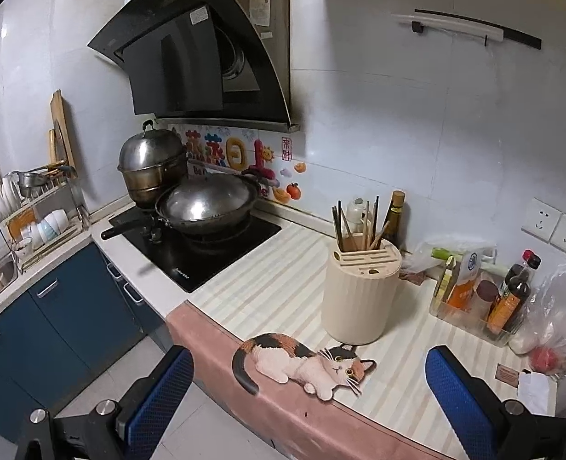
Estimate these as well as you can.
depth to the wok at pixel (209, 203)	813 millimetres
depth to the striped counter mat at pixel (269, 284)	740 millimetres
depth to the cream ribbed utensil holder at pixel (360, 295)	482 millimetres
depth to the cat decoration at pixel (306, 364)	529 millimetres
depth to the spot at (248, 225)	890 millimetres
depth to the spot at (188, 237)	836 millimetres
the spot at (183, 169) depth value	1090 millimetres
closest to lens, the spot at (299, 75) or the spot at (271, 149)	the spot at (299, 75)
